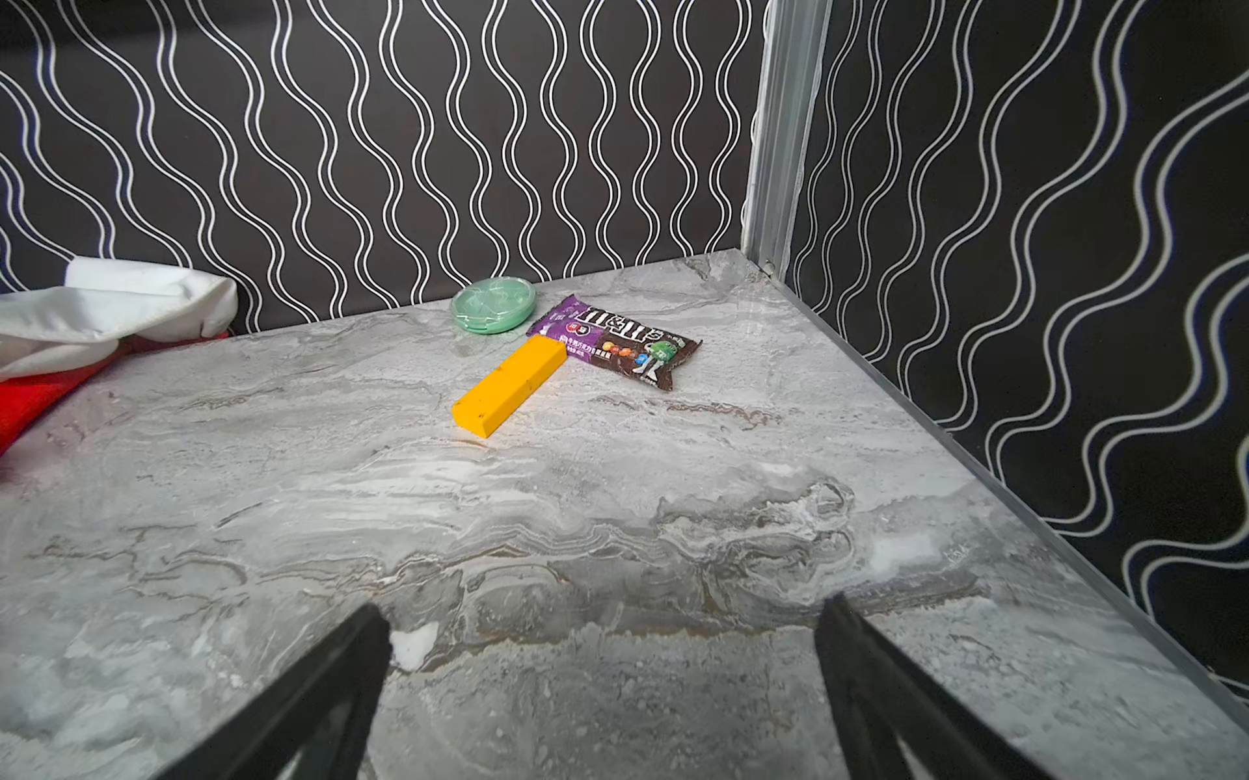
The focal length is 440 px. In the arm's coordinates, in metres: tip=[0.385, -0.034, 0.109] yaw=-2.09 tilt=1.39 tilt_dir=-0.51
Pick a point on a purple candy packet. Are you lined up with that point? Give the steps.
Purple candy packet: pixel (609, 339)
Where the gripper would land if lowered straight down: (619, 770)
Offset right in the picture ≈ 0.003 m
Offset up in the picture ≈ 0.232 m
Picture right, in the arm's axes = (cos(yaw), sin(yaw)) = (cos(-2.09), sin(-2.09)) = (-0.496, -0.868)
Picture up, in the arm's axes = (-sin(yaw), cos(yaw)) = (0.868, -0.496)
Move = offset right × picture right + offset up × picture up = 0.003 × (-0.496, -0.868) + 0.232 × (0.868, -0.496) = (0.200, -0.118) m
New position = tip + move = (0.385, -0.034) + (0.200, -0.118) = (0.585, -0.152) m
Length of the move = √(0.200² + (-0.118)²) = 0.232 m
Lined up (within 0.02 m)? 0.232 ≥ 0.02, so no
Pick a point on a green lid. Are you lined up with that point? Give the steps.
Green lid: pixel (492, 304)
Where the gripper would land if lowered straight down: (619, 770)
Offset right in the picture ≈ -0.097 m
Offset up in the picture ≈ 0.294 m
Picture right, in the arm's axes = (cos(yaw), sin(yaw)) = (cos(-2.09), sin(-2.09)) = (-0.496, -0.868)
Picture up, in the arm's axes = (-sin(yaw), cos(yaw)) = (0.868, -0.496)
Move = offset right × picture right + offset up × picture up = -0.097 × (-0.496, -0.868) + 0.294 × (0.868, -0.496) = (0.303, -0.062) m
New position = tip + move = (0.385, -0.034) + (0.303, -0.062) = (0.688, -0.096) m
Length of the move = √(0.303² + (-0.062)²) = 0.309 m
Lined up (within 0.02 m)? 0.309 ≥ 0.02, so no
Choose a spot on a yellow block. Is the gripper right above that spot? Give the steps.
Yellow block: pixel (479, 413)
Where the gripper would land if lowered straight down: (619, 770)
Offset right in the picture ≈ -0.082 m
Offset up in the picture ≈ 0.168 m
Picture right, in the arm's axes = (cos(yaw), sin(yaw)) = (cos(-2.09), sin(-2.09)) = (-0.496, -0.868)
Picture up, in the arm's axes = (-sin(yaw), cos(yaw)) = (0.868, -0.496)
Move = offset right × picture right + offset up × picture up = -0.082 × (-0.496, -0.868) + 0.168 × (0.868, -0.496) = (0.186, -0.012) m
New position = tip + move = (0.385, -0.034) + (0.186, -0.012) = (0.571, -0.046) m
Length of the move = √(0.186² + (-0.012)²) = 0.186 m
Lined up (within 0.02 m)? 0.186 ≥ 0.02, so no
